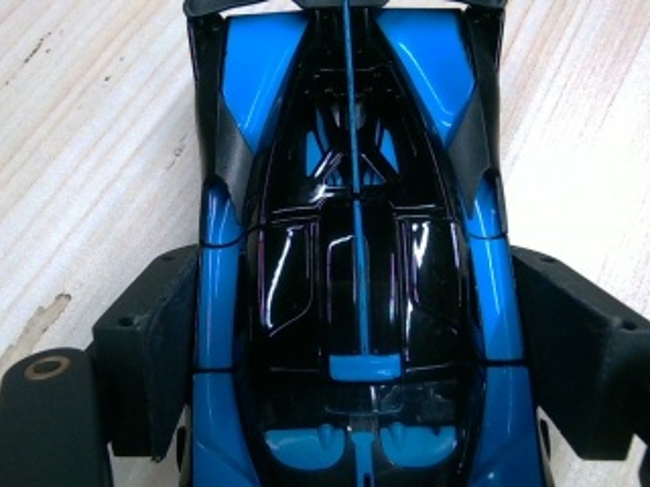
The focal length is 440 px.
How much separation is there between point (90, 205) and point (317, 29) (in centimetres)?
7.8

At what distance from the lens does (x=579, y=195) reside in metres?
0.116

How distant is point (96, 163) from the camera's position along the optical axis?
122 millimetres

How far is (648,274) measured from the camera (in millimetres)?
110

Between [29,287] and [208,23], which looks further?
[29,287]

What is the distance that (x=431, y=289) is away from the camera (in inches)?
3.01

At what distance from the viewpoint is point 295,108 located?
84 millimetres

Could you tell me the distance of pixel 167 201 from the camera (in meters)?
0.118

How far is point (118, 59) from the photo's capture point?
13.1 centimetres

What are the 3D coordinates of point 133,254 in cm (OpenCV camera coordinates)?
(-5.1, 0.3, 11.4)

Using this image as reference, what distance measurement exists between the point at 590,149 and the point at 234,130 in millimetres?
96

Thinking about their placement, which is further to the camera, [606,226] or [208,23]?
[606,226]

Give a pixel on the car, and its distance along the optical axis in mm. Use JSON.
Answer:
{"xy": [354, 183], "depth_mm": 79}

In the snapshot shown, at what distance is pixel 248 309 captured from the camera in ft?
0.254

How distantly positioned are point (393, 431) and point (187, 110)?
0.101m

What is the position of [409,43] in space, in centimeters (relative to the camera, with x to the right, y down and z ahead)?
(1.6, -3.8, 8.4)

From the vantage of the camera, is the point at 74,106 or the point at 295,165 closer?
the point at 295,165
